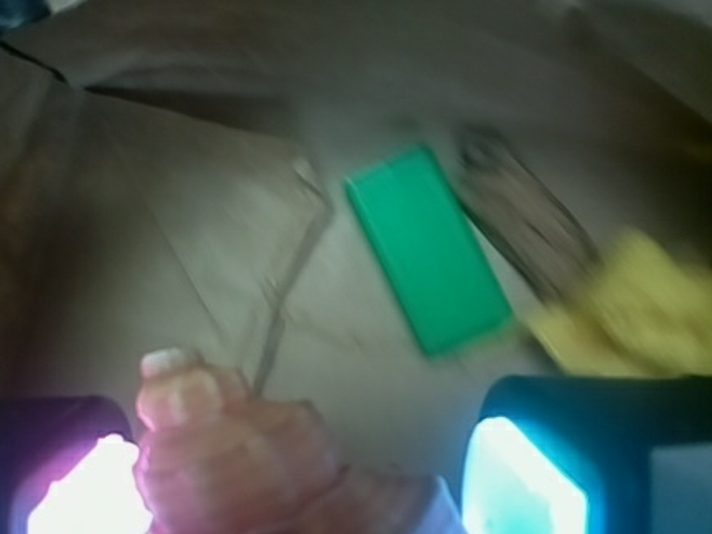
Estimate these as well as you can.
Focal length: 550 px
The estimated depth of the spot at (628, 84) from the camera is 0.152 metres.
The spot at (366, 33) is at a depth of 0.151 metres.
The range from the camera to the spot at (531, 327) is 0.174 metres.
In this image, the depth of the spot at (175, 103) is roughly 0.177 metres.
